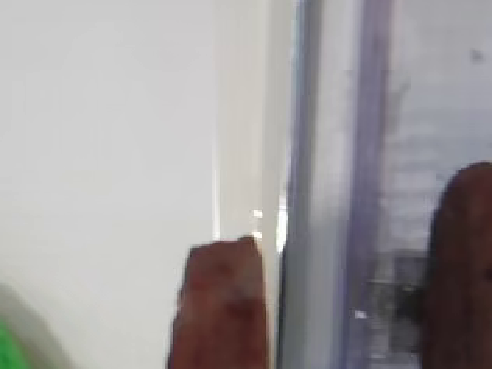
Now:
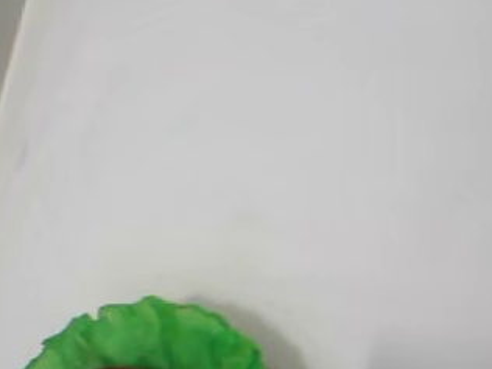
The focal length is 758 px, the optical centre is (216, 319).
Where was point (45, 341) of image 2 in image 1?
out of view
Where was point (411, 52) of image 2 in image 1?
out of view
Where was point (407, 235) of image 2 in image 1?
[74, 164]
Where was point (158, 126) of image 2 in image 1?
out of view
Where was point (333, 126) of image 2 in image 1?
out of view
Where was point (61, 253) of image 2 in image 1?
out of view
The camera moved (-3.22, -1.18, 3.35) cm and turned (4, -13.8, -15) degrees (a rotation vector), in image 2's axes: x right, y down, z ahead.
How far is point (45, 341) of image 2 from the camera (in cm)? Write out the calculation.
In image 1: out of view, so can't triangulate
Depth by eye ≈ 25.9 cm
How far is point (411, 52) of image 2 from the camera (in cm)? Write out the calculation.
In image 1: out of view, so can't triangulate
Depth by eye ≈ 24.0 cm
